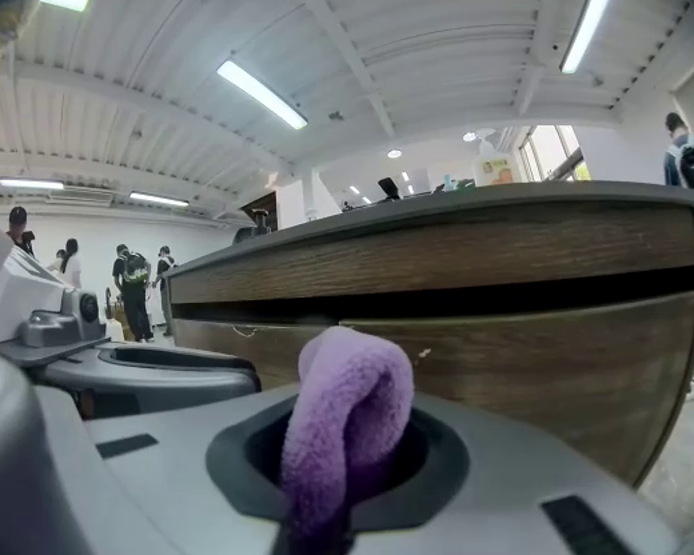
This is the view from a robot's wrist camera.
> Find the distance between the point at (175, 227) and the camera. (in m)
3.78 meters
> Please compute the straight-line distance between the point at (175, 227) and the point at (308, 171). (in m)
3.43 meters
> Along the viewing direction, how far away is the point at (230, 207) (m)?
4.11 meters
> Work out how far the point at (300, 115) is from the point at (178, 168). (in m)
2.52 meters
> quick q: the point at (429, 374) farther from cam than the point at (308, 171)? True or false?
False
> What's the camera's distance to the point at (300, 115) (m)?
1.91 meters
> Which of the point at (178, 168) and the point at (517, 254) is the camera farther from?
The point at (178, 168)
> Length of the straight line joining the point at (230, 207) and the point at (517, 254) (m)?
5.13 meters
